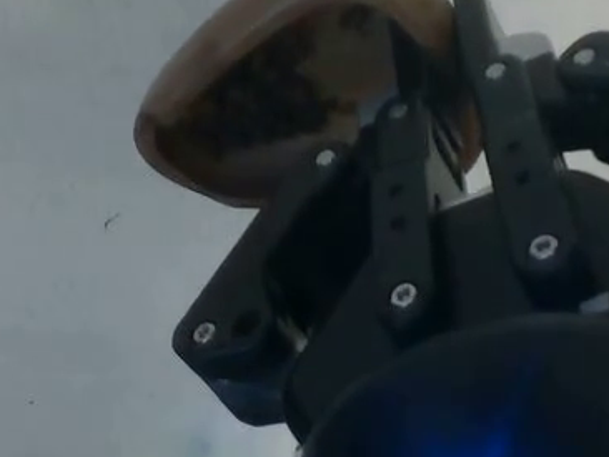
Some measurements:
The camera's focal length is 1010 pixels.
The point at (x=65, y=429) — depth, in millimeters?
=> approximately 769 mm
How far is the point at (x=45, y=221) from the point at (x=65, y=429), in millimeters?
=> approximately 238 mm
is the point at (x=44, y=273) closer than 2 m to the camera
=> yes
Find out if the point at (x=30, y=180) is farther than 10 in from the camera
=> yes
